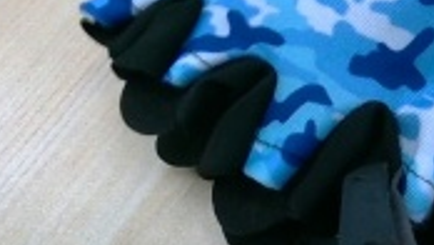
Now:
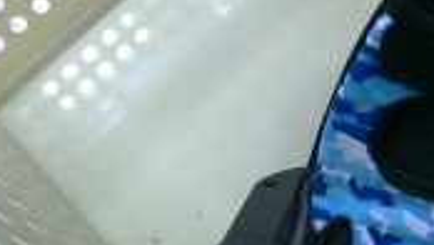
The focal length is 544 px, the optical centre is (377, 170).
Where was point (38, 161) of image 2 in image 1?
out of view
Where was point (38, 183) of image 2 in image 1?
out of view
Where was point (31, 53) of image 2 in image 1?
out of view
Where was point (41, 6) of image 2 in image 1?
out of view
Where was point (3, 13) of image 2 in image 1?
out of view
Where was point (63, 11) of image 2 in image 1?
out of view
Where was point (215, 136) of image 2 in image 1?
out of view
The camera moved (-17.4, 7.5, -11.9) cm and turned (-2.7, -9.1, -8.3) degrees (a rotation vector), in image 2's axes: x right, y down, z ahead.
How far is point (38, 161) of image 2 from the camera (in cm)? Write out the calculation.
Match in image 1: out of view, so can't triangulate
Depth by eye ≈ 27.1 cm
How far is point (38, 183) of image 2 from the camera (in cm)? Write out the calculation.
Match in image 1: out of view, so can't triangulate
Depth by eye ≈ 24.3 cm
